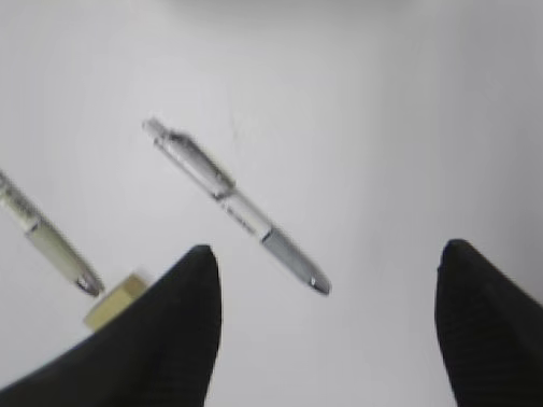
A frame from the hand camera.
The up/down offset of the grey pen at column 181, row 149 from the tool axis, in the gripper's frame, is 34 mm down.
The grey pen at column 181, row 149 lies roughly 193 mm from the fingertips.
